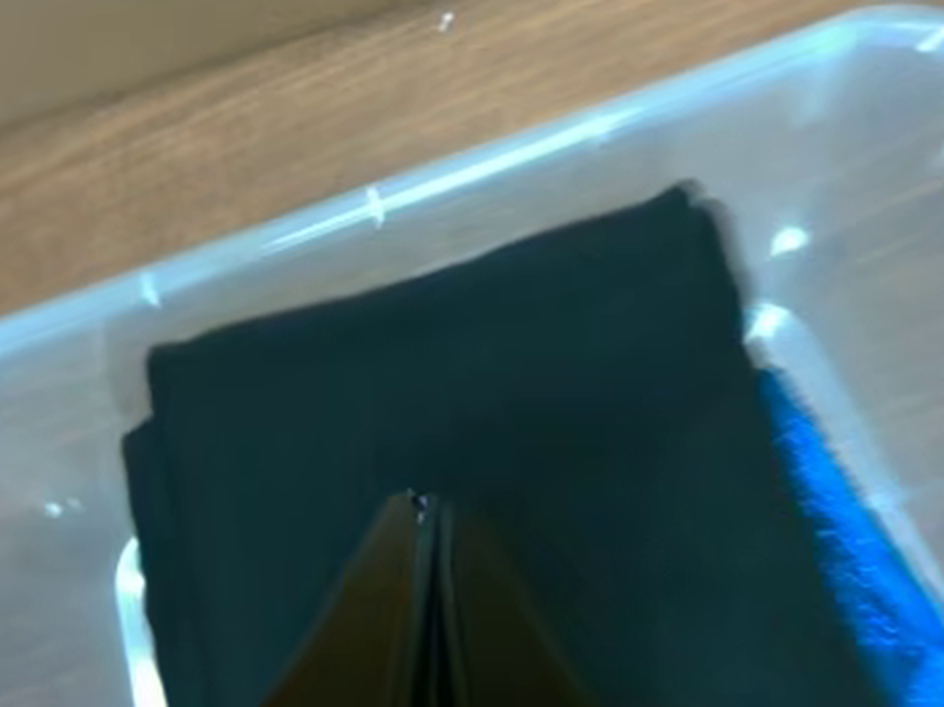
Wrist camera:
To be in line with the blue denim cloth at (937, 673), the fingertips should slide 12.2 cm to the right.
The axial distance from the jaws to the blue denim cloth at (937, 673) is 6.8 cm.
